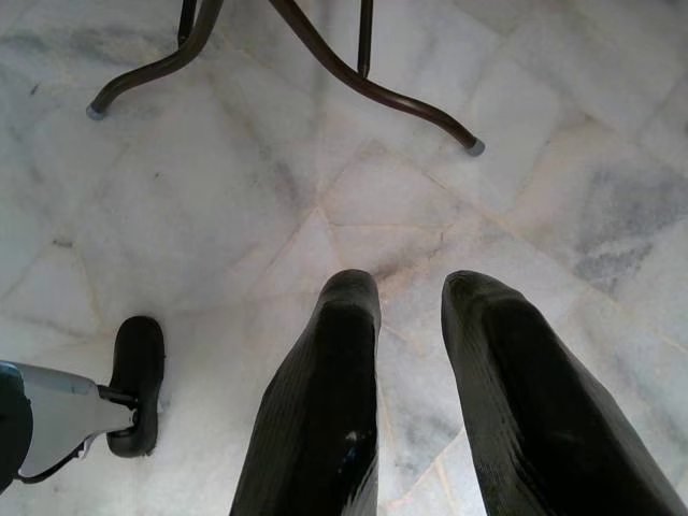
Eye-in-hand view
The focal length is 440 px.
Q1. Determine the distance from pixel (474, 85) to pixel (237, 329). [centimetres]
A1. About 55.8 cm.

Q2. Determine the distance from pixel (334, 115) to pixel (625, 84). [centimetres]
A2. About 52.9 cm.

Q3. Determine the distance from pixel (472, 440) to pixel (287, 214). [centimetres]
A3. About 61.6 cm.

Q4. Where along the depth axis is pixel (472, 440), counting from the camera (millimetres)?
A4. About 81 mm.

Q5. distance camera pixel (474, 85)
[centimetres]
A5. About 73.4 cm.

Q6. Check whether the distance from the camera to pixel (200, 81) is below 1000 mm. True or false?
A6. True.

